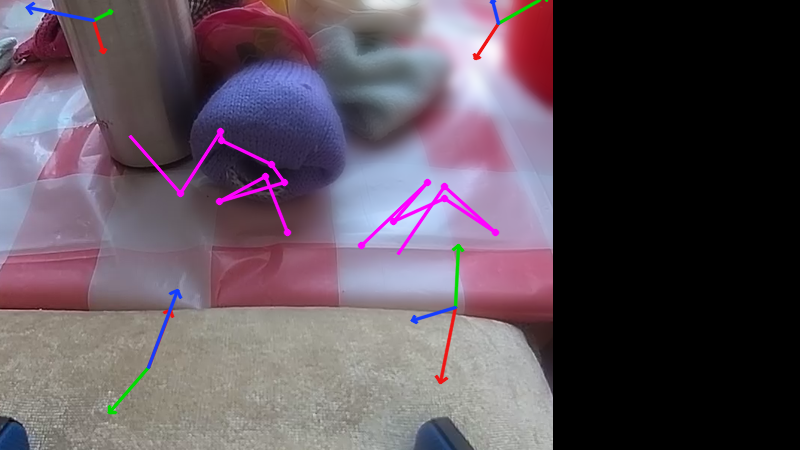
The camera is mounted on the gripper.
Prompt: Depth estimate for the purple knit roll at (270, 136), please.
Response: It's 191 millimetres away.

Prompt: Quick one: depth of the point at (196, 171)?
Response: Somewhere near 241 millimetres.

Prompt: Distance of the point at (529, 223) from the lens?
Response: I'd estimate 213 millimetres.

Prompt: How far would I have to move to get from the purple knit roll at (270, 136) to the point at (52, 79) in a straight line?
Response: That's roughly 244 millimetres.

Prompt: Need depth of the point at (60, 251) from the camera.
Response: The depth is 210 millimetres.

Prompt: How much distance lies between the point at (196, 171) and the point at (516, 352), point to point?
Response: Approximately 177 millimetres.

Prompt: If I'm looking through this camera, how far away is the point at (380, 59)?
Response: 248 millimetres or so.

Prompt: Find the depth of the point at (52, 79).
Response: About 335 millimetres from the camera.

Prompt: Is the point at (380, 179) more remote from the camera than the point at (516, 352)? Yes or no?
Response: yes

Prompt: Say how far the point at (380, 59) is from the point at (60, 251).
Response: Roughly 202 millimetres in a straight line.

